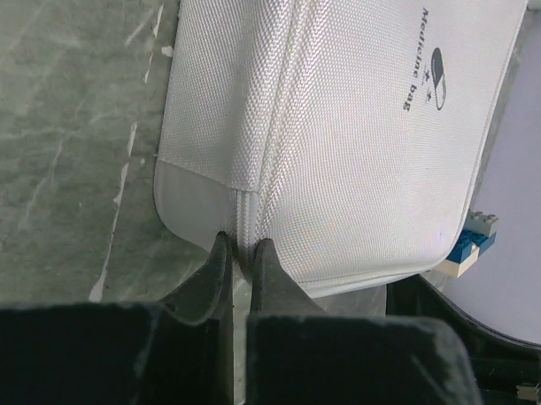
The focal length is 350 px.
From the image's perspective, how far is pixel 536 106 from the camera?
1.914ft

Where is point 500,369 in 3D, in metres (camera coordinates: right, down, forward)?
(0.144, 0.104, 0.217)

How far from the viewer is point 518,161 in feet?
1.942

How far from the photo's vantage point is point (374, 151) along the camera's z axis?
180 millimetres

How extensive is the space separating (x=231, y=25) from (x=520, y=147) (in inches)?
24.82

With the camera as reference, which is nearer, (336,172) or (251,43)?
(251,43)

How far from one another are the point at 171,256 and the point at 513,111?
0.649 meters

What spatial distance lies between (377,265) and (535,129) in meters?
0.554

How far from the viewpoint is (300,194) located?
150 mm

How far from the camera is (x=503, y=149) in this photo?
1.997 ft

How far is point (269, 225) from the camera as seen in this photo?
142 millimetres

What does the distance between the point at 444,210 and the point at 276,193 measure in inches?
6.72

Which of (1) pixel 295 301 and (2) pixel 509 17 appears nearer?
(1) pixel 295 301

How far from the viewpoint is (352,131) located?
165mm

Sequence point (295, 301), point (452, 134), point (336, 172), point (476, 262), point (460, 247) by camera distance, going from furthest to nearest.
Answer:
point (476, 262) → point (460, 247) → point (452, 134) → point (336, 172) → point (295, 301)

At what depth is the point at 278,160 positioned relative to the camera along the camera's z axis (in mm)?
137

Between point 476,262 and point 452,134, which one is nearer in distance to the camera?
point 452,134

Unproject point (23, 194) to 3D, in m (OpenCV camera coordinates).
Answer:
(-0.114, -0.003, 0.157)

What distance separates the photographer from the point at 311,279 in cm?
17.0

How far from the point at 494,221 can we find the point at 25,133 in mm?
525

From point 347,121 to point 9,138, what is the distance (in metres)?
0.151

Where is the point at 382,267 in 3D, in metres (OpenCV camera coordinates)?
(0.069, 0.040, 0.214)

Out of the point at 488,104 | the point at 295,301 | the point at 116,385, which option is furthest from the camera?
the point at 488,104
